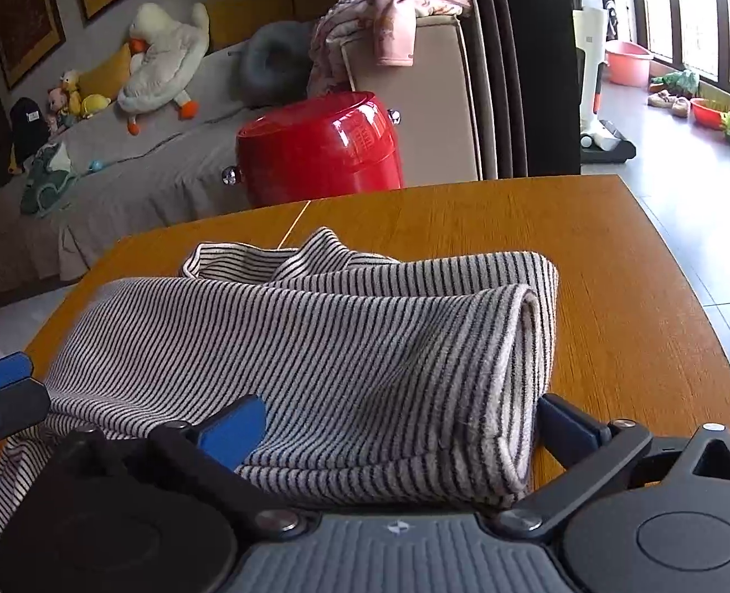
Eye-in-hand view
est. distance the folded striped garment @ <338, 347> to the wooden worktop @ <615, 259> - 16.4 cm
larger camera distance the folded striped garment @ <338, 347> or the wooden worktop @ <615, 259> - the wooden worktop
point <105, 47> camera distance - 148.0 cm
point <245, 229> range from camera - 34.9 cm
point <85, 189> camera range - 129.5 cm
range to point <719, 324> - 72.7 cm
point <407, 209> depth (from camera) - 30.4 cm
